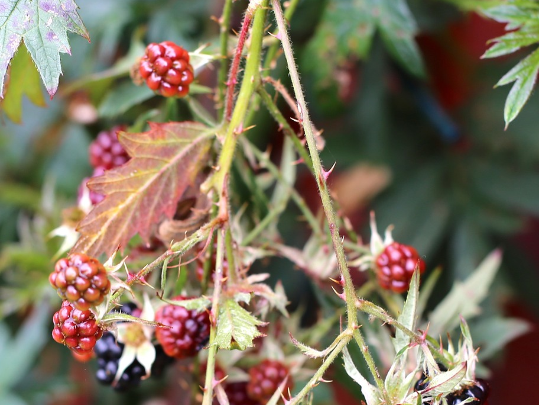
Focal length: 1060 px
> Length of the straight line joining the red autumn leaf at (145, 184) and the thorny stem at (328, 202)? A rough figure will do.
6cm
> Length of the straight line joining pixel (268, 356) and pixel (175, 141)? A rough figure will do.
7cm
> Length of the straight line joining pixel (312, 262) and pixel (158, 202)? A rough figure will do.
6cm
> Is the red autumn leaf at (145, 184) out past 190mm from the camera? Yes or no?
Yes
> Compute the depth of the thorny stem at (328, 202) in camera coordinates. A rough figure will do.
26cm
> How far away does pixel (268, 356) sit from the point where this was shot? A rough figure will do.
33cm
